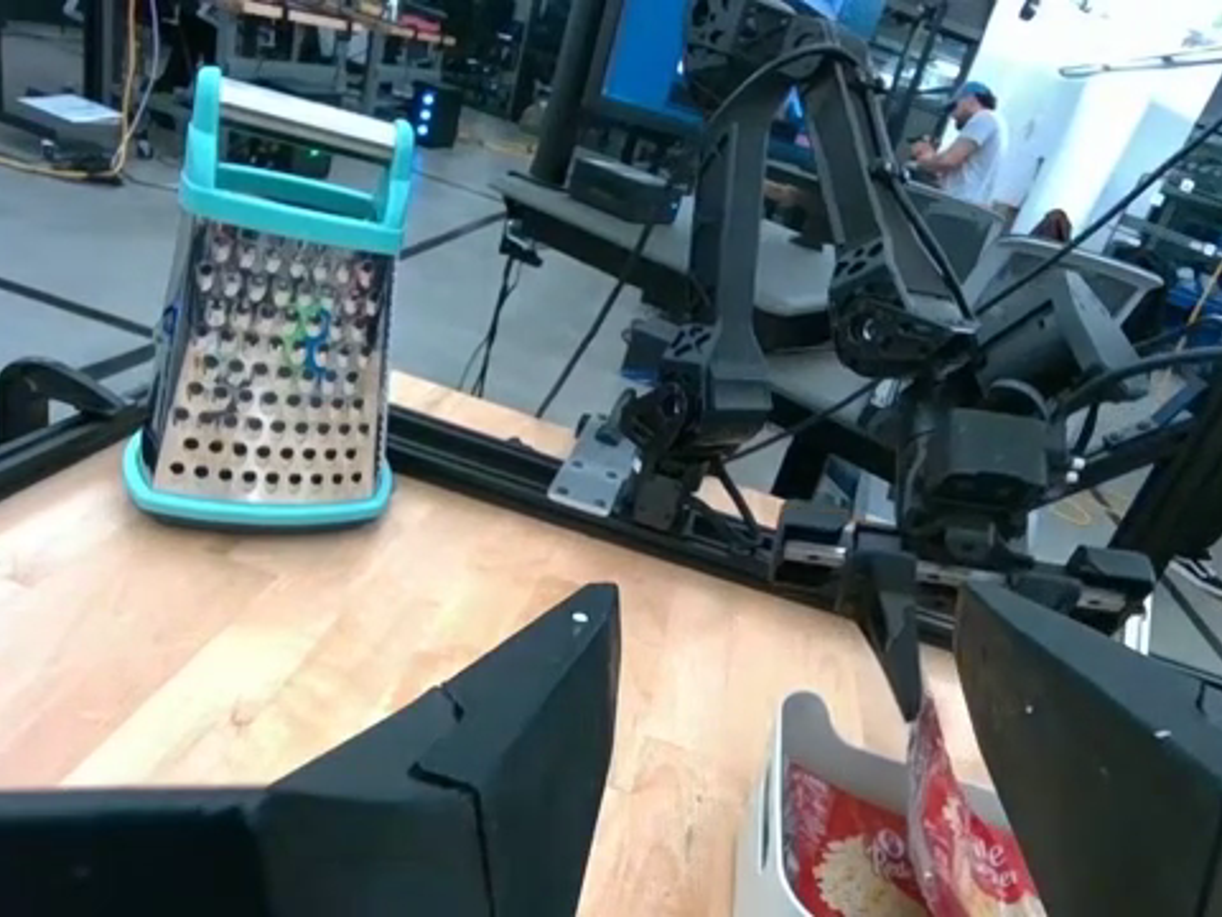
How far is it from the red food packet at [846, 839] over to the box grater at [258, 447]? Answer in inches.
15.6 in.

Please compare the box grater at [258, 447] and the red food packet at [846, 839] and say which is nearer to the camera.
The red food packet.

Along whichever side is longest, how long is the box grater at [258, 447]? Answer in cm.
24.9 cm.

